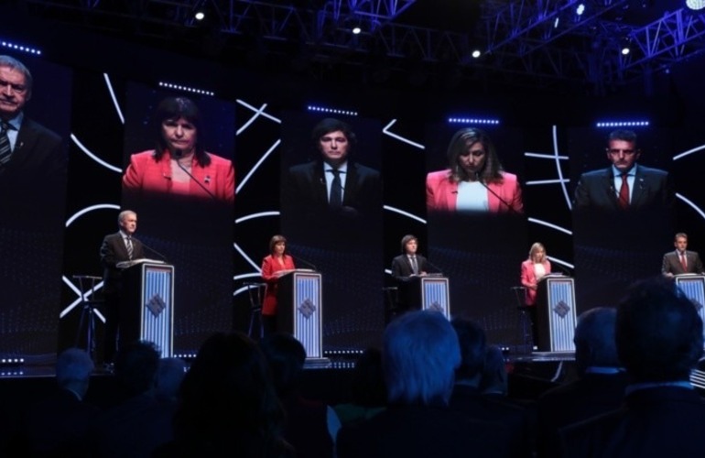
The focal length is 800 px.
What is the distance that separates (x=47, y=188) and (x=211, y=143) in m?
2.26

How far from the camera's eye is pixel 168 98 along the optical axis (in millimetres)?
10062

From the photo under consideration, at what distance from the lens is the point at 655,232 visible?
39.7 feet

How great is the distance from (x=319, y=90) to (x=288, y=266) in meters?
3.21

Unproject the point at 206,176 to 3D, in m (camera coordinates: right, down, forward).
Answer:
(-1.87, -0.67, 10.19)

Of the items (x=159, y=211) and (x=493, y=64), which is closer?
(x=159, y=211)

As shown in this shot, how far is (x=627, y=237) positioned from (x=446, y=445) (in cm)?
1130

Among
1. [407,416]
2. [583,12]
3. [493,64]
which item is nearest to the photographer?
[407,416]

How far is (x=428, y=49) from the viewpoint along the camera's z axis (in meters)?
12.6

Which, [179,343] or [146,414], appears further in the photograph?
[179,343]

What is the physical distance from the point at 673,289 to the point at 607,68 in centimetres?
1342

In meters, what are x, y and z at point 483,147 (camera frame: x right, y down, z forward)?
(2.00, -1.25, 12.16)

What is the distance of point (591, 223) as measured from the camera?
12172 millimetres

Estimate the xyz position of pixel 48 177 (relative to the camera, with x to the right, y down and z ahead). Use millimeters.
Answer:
(-3364, -572, 8812)

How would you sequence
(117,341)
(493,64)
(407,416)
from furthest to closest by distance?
(493,64), (117,341), (407,416)

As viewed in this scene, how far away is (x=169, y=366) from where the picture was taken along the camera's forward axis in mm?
3145

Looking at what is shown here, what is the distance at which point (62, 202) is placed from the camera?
8891mm

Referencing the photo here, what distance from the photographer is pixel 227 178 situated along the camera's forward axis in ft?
34.1

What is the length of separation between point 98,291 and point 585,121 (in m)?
7.78

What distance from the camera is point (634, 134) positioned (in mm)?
12430

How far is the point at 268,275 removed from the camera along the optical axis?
9055 millimetres

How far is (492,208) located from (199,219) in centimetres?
444

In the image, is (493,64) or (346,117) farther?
(493,64)
